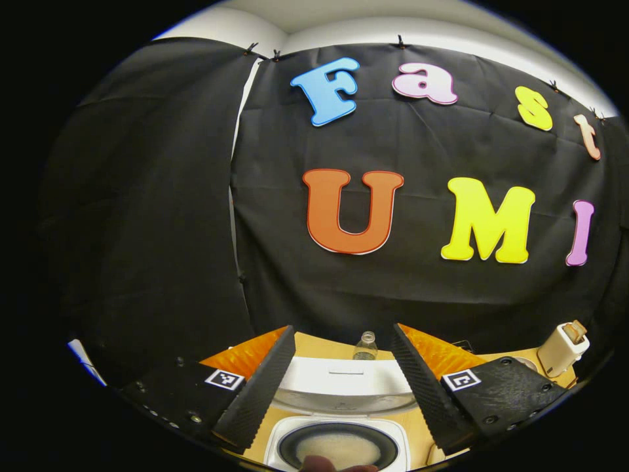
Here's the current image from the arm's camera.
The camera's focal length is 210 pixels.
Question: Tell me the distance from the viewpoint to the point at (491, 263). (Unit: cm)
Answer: ~48 centimetres

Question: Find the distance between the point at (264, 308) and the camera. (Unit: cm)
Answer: ~78 centimetres

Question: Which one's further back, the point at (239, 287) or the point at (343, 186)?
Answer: the point at (239, 287)

